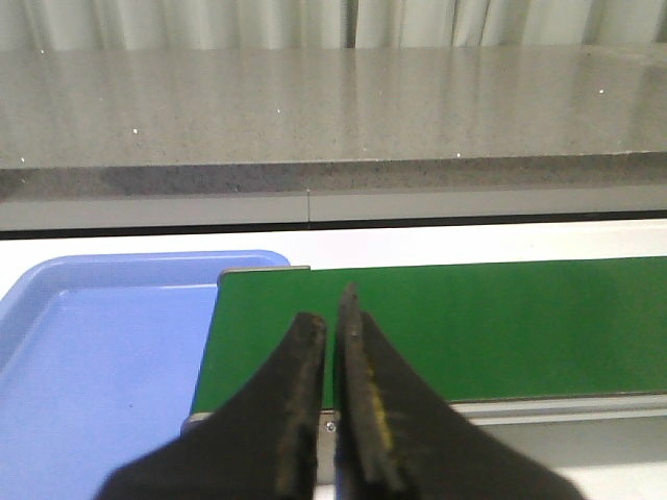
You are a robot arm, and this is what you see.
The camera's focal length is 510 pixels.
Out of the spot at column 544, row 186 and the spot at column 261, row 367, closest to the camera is the spot at column 261, row 367.
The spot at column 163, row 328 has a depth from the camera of 48 cm.
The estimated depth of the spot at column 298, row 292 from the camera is 42 cm.
